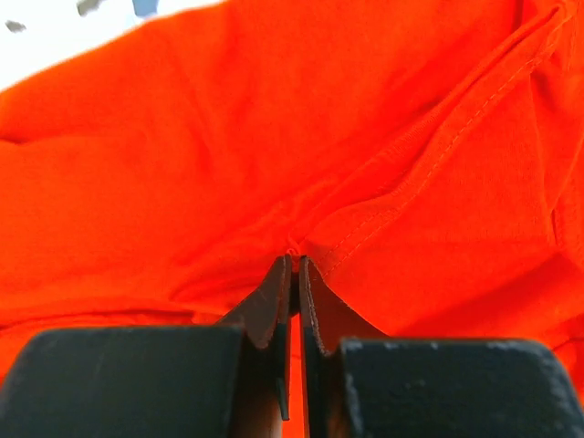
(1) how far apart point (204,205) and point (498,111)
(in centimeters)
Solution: 13.4 cm.
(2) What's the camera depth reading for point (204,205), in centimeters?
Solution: 15.7 cm.
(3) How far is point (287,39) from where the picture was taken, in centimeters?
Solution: 15.0 cm.
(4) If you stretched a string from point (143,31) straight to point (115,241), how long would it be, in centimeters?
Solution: 9.0 cm.
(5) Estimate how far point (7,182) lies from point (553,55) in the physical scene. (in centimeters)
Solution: 23.2 cm.
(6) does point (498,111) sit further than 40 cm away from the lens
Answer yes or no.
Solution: No.
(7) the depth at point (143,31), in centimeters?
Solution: 14.7 cm.
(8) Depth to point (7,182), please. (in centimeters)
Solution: 14.8 cm.
